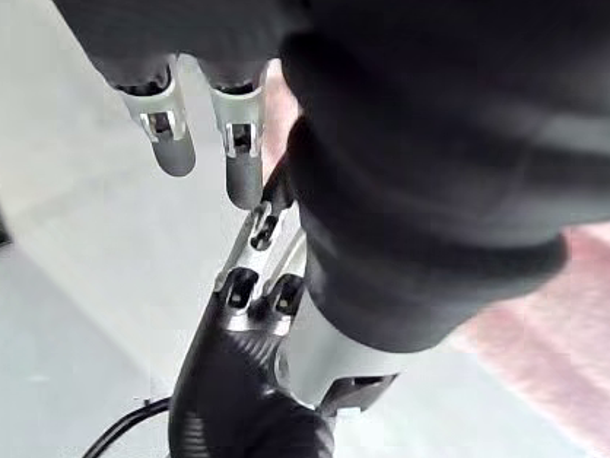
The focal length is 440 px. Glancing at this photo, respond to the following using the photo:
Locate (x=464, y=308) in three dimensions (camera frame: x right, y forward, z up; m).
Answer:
(0.036, 0.098, -0.018)

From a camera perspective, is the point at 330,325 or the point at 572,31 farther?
the point at 330,325

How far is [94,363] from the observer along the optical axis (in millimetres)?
826

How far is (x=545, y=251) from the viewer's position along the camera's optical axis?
0.304 ft

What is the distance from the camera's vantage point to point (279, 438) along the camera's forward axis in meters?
0.21

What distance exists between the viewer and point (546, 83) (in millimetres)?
66

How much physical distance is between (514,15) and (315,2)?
0.03 m

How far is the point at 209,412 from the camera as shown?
0.714ft

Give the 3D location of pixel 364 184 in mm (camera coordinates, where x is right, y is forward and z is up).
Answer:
(11, 85, 8)

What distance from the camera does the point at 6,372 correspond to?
78.1 centimetres

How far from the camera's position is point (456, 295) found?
0.09m

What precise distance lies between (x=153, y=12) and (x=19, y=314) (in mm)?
947

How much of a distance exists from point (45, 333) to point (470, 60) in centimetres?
96.8

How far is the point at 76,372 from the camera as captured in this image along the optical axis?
2.652ft

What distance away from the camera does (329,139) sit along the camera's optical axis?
0.273 ft

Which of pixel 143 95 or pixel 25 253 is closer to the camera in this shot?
pixel 143 95

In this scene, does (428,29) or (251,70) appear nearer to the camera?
(428,29)

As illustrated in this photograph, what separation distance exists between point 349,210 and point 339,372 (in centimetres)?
6.6

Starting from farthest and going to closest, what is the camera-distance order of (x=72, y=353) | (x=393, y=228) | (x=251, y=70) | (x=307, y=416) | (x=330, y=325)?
(x=72, y=353), (x=307, y=416), (x=251, y=70), (x=330, y=325), (x=393, y=228)

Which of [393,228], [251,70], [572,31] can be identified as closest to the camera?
[572,31]

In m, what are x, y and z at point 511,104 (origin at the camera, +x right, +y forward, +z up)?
(0.031, 0.068, 0.019)

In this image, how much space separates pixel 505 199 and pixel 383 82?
0.03m

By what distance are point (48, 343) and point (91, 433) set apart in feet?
0.66
